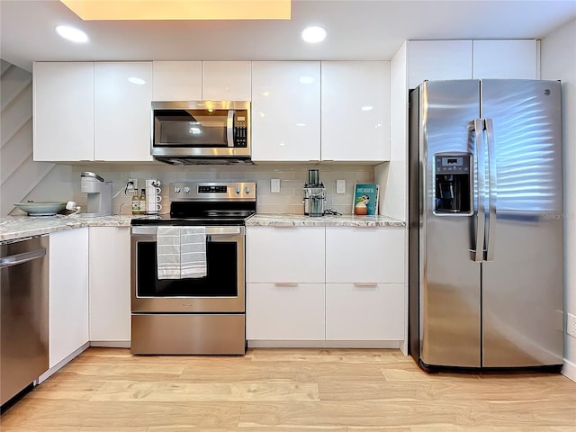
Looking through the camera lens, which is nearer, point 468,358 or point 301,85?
point 468,358

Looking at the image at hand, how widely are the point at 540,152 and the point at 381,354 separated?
5.06 ft

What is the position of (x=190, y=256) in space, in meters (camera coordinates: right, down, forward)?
(-0.61, 0.25, 2.11)

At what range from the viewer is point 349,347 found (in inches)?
89.4

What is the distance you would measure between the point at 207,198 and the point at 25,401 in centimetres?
167

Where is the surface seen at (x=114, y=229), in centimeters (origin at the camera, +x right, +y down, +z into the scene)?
(-114, 9, 221)

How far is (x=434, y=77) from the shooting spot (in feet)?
7.02

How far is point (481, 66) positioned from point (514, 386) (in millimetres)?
1925

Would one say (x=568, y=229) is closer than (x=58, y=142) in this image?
Yes

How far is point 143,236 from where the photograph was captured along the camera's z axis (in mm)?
2156

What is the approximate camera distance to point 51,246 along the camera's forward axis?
1850 mm

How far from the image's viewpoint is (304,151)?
246cm

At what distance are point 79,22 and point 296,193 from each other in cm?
181

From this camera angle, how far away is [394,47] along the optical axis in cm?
222

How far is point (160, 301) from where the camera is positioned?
217 cm

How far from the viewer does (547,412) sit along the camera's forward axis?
1623 millimetres

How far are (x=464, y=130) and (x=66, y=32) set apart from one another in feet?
7.96

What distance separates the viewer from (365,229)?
7.18 ft

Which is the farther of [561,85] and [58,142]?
[58,142]

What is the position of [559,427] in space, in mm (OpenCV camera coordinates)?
(1230, 961, 1516)

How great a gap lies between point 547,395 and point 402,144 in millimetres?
1601
